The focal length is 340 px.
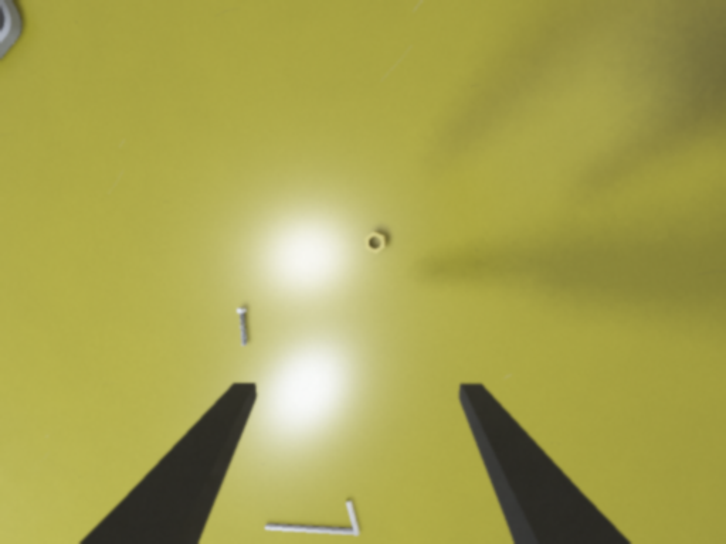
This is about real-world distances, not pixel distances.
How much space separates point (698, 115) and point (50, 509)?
524 millimetres

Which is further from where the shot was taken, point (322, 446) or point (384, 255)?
point (322, 446)

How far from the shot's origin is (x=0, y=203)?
0.788 feet

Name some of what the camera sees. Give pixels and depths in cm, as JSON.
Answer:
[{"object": "bolt", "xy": [243, 325], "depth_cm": 20.8}, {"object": "hex key", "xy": [321, 527], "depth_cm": 22.9}, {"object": "nut", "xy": [369, 244], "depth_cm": 17.6}]

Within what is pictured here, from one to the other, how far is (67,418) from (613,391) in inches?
14.83

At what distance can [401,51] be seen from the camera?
15.7cm

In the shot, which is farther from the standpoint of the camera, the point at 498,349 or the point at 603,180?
the point at 498,349

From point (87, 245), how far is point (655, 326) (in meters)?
0.327

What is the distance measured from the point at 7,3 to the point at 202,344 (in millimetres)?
227

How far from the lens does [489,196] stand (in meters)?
0.161

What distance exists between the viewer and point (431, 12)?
0.493ft

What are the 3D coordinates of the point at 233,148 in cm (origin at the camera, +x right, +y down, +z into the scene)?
(-7.1, -6.8, 18.8)

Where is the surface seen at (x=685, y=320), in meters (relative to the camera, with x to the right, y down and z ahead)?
(0.143, 0.022, 0.152)

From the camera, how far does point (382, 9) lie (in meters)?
0.155

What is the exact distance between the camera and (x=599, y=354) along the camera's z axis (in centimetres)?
16.4

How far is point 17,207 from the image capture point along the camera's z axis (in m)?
0.237

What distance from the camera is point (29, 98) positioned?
0.214 meters
